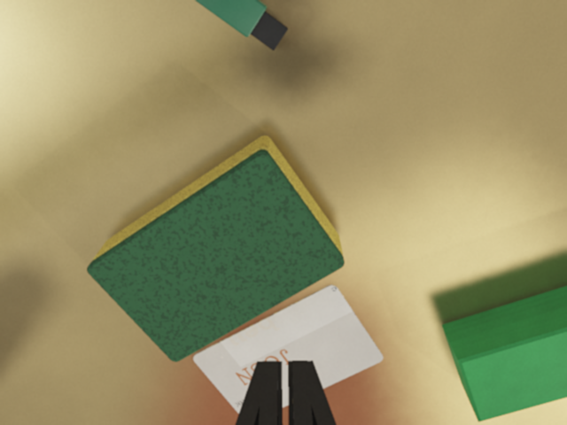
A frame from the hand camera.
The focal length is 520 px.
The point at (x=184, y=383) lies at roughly 27.8 cm from the camera.
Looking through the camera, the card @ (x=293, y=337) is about 26.5 cm away.
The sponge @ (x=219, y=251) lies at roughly 21.5 cm from the camera.
